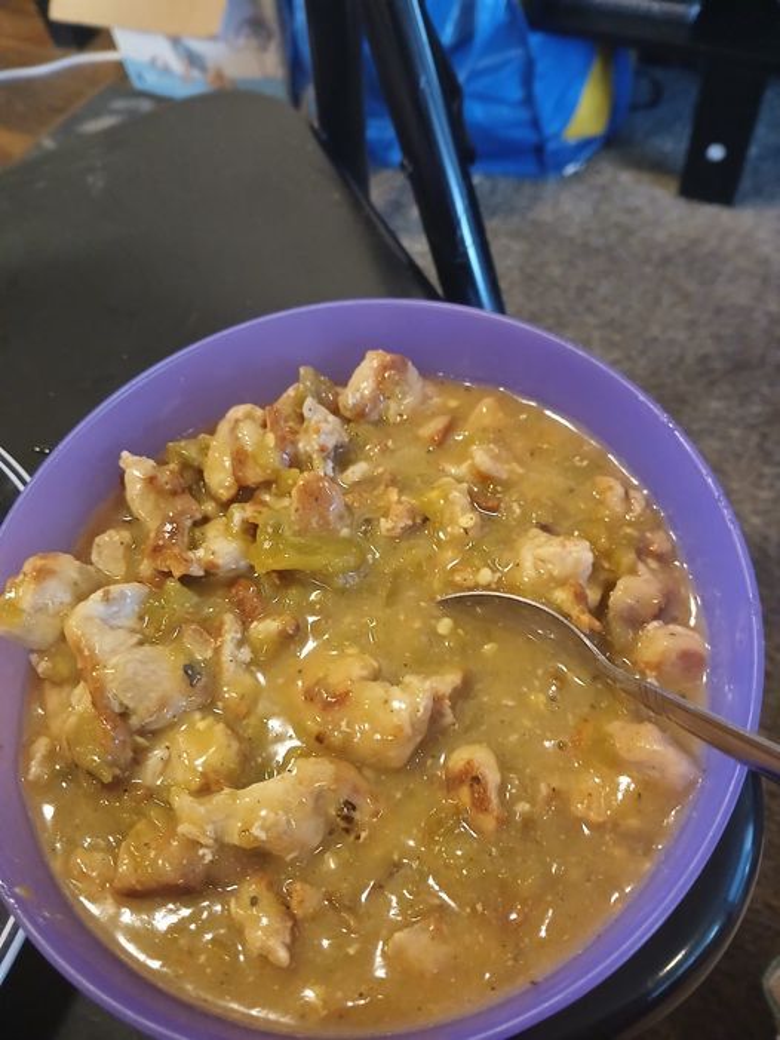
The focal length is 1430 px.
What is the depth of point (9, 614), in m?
0.756
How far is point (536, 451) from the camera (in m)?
0.821
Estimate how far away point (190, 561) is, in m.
0.779
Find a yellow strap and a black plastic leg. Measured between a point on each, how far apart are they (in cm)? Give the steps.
Yellow strap: at (593, 101), depth: about 134.1 cm
Black plastic leg: at (721, 131), depth: about 128.0 cm
Difference across the image: about 11.4 cm
Depth difference = 134.1 - 128.0 = 6.1 cm
Distance = sqrt(difference across the image^2 + depth difference^2) = sqrt(11.4^2 + 6.1^2) = 12.9 cm
